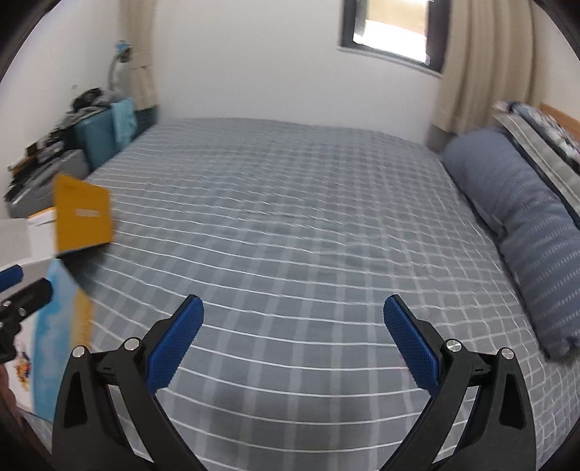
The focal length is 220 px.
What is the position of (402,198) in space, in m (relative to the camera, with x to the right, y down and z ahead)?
(0.317, -0.114, 0.604)

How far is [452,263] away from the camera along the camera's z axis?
41.2 cm

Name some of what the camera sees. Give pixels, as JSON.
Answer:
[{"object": "blue striped pillow", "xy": [518, 217]}]

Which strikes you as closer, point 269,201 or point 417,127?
point 269,201

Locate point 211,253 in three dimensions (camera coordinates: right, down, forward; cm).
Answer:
(-15.4, 3.1, 38.7)

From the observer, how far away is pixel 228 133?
0.835 meters

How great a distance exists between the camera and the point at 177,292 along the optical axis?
31.0 centimetres

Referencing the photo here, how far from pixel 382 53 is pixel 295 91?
1.439ft

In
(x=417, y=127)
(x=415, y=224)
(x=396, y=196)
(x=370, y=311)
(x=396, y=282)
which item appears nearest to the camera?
(x=370, y=311)

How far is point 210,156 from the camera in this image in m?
0.730

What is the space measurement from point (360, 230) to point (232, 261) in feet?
0.910

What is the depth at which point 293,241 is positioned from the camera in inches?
17.06

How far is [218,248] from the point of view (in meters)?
0.398

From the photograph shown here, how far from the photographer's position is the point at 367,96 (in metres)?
0.813

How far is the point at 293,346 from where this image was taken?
26.4cm

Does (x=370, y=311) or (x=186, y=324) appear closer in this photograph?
(x=186, y=324)

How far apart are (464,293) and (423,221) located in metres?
0.239

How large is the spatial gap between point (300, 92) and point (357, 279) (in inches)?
34.19
